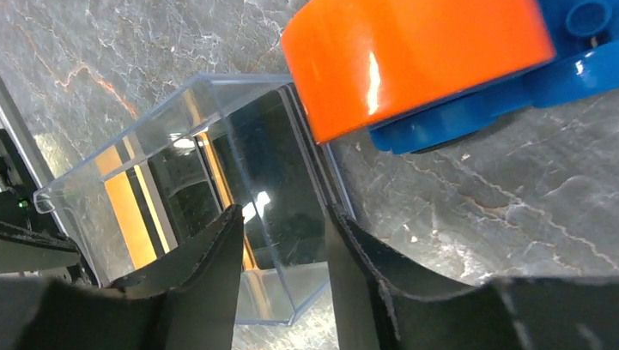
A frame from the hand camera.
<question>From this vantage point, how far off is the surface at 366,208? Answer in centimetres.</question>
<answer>approx. 17.5 cm</answer>
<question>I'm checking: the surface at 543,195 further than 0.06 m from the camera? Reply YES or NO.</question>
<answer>YES</answer>
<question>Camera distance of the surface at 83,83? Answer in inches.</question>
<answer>approx. 11.3 in</answer>
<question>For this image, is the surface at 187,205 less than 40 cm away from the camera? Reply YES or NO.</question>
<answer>YES</answer>
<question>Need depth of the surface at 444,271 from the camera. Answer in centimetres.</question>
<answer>approx. 16.2 cm</answer>
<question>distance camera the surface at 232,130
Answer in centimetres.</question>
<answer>approx. 18.9 cm</answer>
